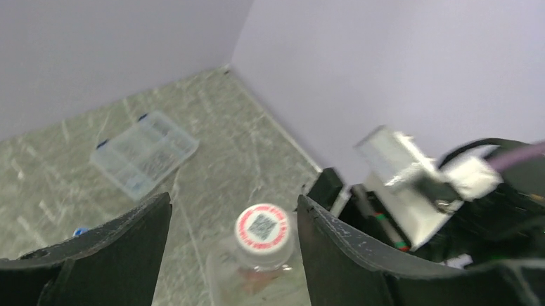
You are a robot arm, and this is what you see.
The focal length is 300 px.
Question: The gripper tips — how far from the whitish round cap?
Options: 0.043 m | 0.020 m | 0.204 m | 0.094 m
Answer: 0.020 m

